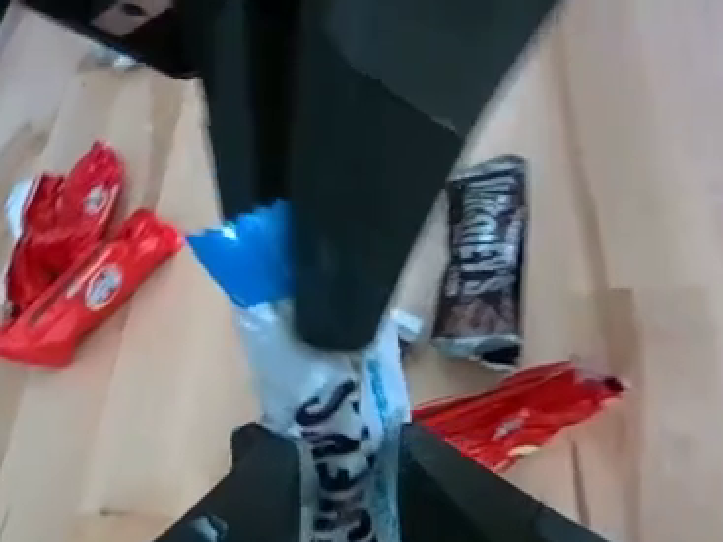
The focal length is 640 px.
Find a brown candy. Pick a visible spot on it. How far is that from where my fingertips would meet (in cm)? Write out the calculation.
Where the fingertips would meet: at (365, 461), depth: about 10.9 cm
Brown candy: at (481, 227), depth: about 22.3 cm
Ahead = object depth - fingertip depth = 22.3 - 10.9 = 11.4 cm
Right of the fingertips: about 5.2 cm
Down from the fingertips: about -6.2 cm
Distance = sqrt(ahead^2 + right^2 + down^2) = sqrt(11.4^2 + 5.2^2 + (-6.2)^2) = 14.0 cm
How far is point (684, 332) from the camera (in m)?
0.194
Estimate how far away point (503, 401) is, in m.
0.183
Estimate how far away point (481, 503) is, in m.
0.076
